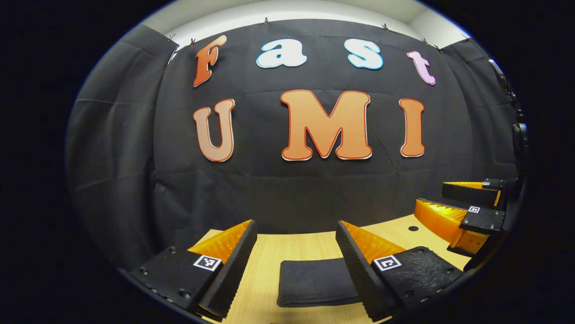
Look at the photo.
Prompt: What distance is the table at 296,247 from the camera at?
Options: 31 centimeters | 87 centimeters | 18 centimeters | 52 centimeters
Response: 52 centimeters

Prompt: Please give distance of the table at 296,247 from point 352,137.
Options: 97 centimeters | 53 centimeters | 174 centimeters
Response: 53 centimeters

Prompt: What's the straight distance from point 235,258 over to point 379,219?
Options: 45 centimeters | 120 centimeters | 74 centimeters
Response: 74 centimeters

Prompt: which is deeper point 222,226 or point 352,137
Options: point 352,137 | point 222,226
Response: point 222,226

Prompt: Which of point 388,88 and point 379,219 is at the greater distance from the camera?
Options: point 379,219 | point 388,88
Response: point 379,219

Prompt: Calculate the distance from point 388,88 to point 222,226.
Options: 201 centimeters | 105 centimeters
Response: 105 centimeters

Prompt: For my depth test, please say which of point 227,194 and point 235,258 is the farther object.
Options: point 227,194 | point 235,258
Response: point 227,194

